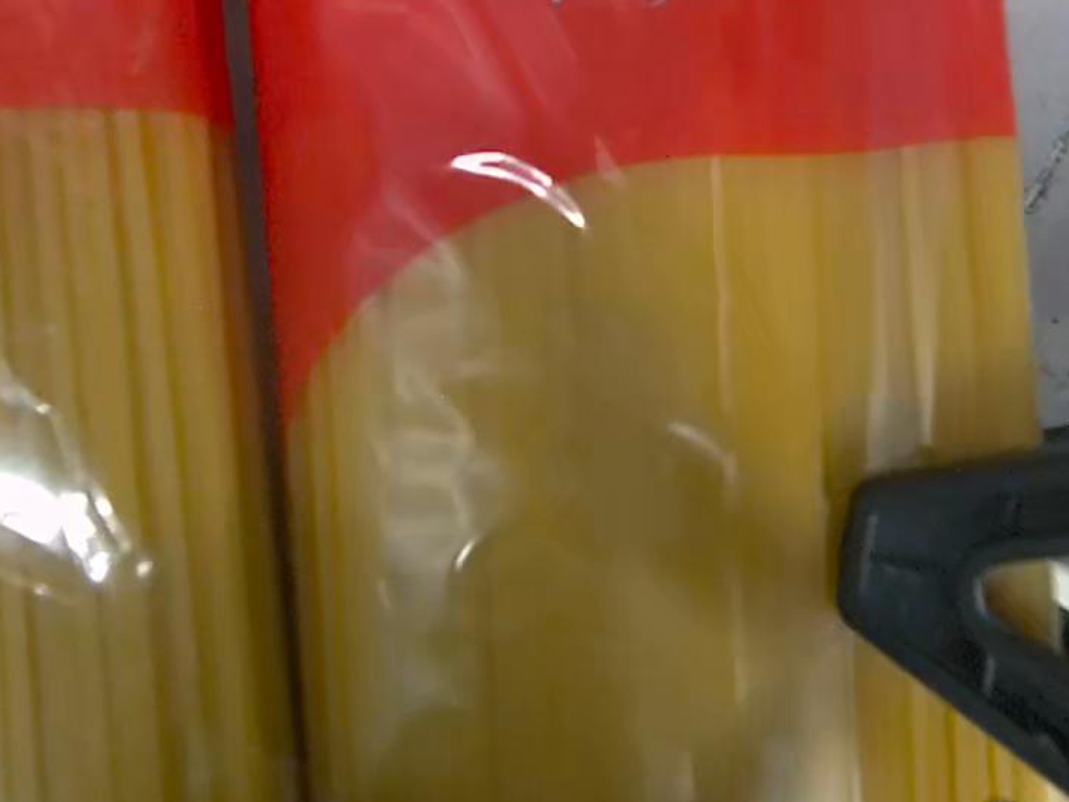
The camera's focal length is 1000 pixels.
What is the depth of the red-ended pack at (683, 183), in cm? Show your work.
Physical size ≈ 7.9 cm
Edges: (272, 215), (1019, 158)
Apparent size = √((1019 − 272)² + (215 − 158)²) = 749 px
Distance = focal length × physical size ÷ apparent size = 1000 × 7.9 ÷ 749 = 10.5 cm
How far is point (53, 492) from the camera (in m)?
0.088
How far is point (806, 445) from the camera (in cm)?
10.1
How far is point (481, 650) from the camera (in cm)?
9.3
